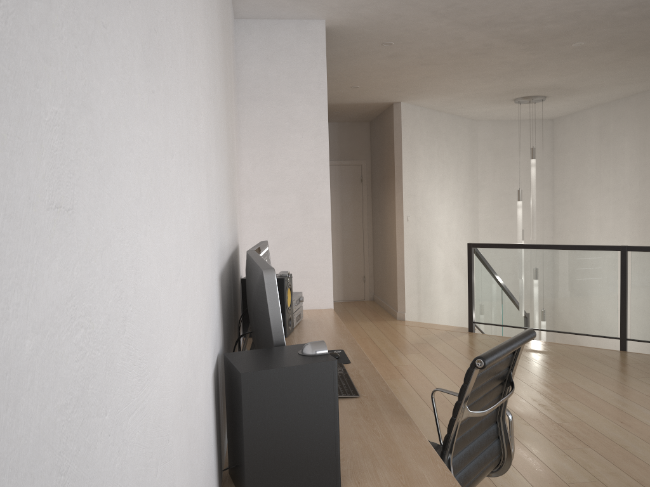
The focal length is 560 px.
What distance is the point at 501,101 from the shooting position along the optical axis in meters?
7.05

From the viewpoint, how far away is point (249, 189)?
3773mm

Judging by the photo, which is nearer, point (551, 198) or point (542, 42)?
point (542, 42)

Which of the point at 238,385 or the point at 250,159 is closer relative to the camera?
the point at 238,385

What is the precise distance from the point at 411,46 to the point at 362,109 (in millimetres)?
2857

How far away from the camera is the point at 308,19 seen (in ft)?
12.3

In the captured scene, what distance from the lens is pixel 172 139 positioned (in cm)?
83

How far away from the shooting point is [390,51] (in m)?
4.59

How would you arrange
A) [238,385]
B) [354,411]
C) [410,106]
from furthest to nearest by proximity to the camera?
[410,106]
[354,411]
[238,385]

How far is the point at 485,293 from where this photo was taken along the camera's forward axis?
6180 millimetres

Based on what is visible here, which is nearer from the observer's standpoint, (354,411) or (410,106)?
(354,411)

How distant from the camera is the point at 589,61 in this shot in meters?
5.13

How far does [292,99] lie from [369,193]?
482 centimetres

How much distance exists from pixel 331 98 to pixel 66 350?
21.0ft

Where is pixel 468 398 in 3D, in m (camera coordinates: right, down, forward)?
(0.44, 0.48, 1.73)

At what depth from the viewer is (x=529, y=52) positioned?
4.76 meters

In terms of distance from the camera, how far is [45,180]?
13.2 inches

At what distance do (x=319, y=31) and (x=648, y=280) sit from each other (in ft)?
12.4

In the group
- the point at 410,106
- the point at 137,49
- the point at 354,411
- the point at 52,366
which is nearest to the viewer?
the point at 52,366

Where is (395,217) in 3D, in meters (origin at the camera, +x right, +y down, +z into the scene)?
(0.88, -0.33, 7.06)

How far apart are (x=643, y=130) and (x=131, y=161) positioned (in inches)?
293

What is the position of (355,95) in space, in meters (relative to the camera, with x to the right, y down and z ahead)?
(0.34, -1.68, 6.37)

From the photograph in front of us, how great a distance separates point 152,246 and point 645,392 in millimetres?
4512
